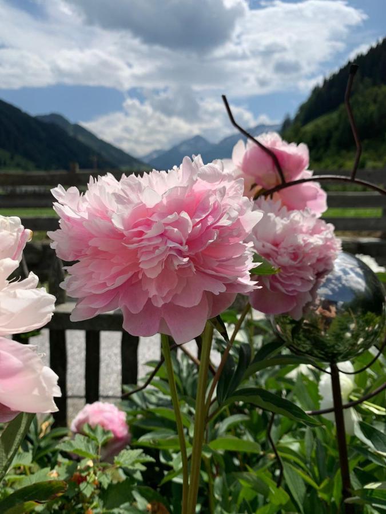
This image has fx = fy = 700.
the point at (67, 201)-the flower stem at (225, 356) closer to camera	the point at (67, 201)
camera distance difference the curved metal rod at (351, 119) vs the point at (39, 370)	25.2 centimetres
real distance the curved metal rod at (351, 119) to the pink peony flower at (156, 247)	29.4 centimetres
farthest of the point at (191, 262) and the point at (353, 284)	the point at (353, 284)
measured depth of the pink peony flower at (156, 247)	47.8 centimetres
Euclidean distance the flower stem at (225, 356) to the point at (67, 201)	21.2 centimetres
